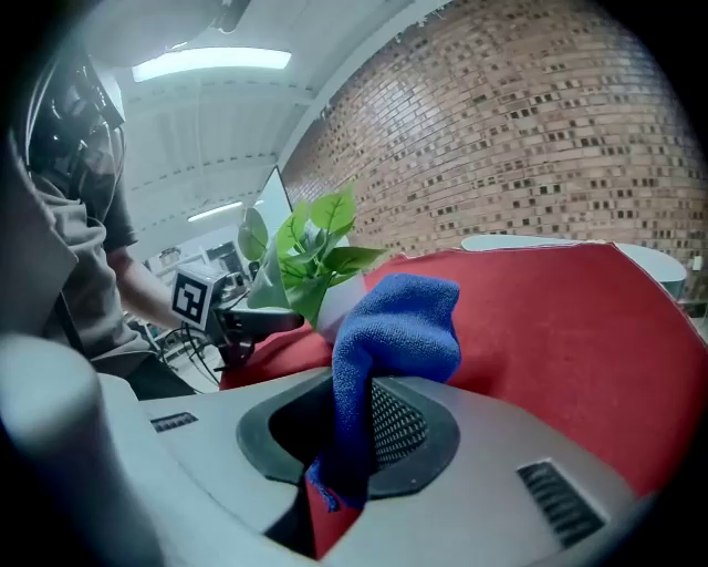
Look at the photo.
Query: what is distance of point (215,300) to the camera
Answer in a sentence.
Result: The z-distance from the camera to point (215,300) is 20 centimetres.
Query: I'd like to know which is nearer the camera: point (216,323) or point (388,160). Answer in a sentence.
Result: Between point (216,323) and point (388,160), the one that comes first in depth is point (216,323).
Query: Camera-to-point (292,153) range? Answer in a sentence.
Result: The camera sees point (292,153) at a depth of 239 centimetres.
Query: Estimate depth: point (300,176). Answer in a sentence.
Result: Point (300,176) has a depth from the camera of 251 centimetres.
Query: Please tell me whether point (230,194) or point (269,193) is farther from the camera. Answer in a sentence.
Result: Of point (230,194) and point (269,193), the one sitting further away is point (230,194).
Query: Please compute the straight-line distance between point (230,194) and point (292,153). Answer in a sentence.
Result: The direct distance between point (230,194) and point (292,153) works out to 247 centimetres.
